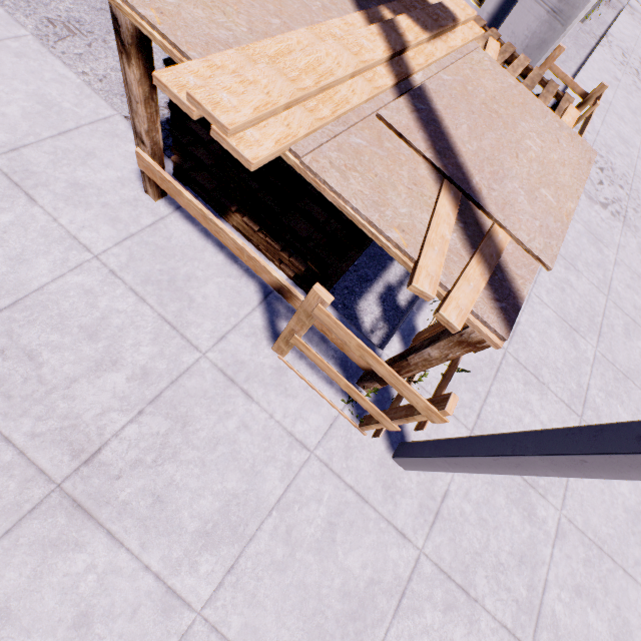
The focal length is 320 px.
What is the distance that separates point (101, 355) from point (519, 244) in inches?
122

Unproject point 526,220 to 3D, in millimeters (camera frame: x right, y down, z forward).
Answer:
(1385, -670, 2156)

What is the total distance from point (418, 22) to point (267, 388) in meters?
3.36

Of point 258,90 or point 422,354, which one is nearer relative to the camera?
point 258,90

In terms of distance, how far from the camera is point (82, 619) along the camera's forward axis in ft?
6.30

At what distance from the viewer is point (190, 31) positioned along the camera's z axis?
1.83 m

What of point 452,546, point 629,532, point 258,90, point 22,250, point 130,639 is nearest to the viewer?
point 258,90

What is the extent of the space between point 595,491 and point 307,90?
16.0 feet

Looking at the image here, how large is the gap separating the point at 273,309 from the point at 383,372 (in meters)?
1.45

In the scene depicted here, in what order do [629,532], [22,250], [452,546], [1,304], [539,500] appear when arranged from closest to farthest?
[1,304]
[22,250]
[452,546]
[539,500]
[629,532]

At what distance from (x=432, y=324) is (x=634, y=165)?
872cm

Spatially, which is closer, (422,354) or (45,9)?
(422,354)

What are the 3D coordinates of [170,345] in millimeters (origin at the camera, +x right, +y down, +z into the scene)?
(-1252, 205, 2680)

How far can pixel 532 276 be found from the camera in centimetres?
204

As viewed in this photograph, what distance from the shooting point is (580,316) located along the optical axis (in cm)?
479

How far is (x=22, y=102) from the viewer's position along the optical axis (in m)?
3.06

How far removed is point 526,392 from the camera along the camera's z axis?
3838 mm

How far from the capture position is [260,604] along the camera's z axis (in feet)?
7.32

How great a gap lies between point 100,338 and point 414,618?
331 centimetres

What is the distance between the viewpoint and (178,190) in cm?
267

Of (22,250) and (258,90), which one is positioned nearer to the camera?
(258,90)

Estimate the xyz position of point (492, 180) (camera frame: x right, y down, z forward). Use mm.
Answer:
(1182, -961, 2205)

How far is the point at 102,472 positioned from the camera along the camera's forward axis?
7.26ft
